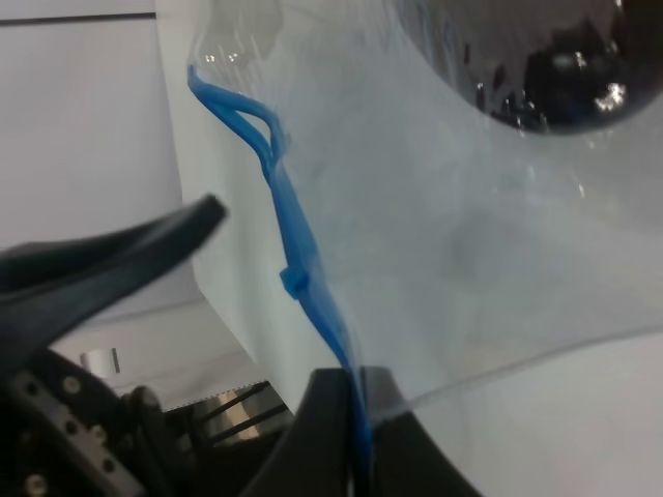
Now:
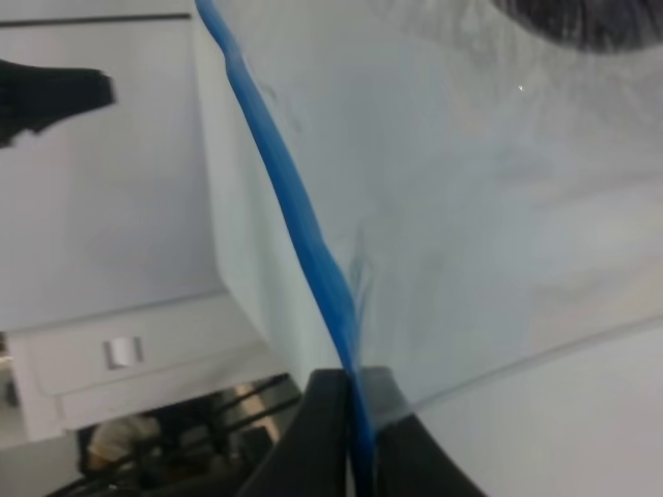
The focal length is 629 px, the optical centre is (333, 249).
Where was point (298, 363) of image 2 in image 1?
[281, 373]
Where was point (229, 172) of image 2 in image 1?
[202, 177]
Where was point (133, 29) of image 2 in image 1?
[97, 31]
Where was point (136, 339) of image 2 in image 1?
[113, 350]
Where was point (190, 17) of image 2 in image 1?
[155, 16]
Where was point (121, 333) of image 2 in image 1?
[97, 346]
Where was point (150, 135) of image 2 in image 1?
[119, 140]
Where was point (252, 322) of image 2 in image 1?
[231, 331]
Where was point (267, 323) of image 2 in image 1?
[247, 332]
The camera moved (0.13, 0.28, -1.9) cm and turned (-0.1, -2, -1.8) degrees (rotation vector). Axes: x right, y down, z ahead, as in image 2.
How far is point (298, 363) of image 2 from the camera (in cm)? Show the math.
In image 1: (281, 373)
Lens distortion: small
With the camera's turn undone = (281, 373) rotated by (0.1, 2, 1.8) degrees = (299, 370)
Shift in y = 370 − 363 = 7 px, too small to triangulate
Depth ≈ 57.8 cm
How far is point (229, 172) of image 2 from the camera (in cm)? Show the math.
In image 1: (202, 177)
Lens distortion: small
With the camera's turn undone = (202, 177) rotated by (0.1, 2, 1.8) degrees = (227, 173)
Shift in x = 227 − 229 = -2 px, too small to triangulate
Depth ≈ 68.5 cm
